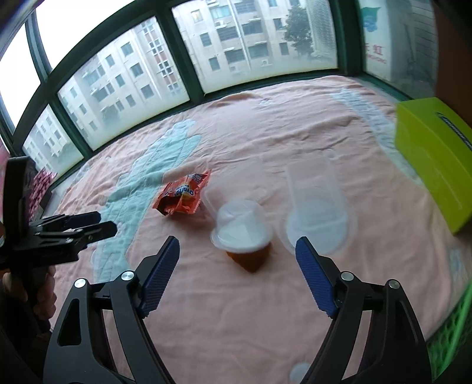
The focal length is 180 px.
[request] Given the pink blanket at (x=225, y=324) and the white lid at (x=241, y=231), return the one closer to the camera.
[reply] The pink blanket sits closer.
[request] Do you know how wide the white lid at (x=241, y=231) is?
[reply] 6.9cm or so.
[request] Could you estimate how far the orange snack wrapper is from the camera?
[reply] 23.1cm or so.
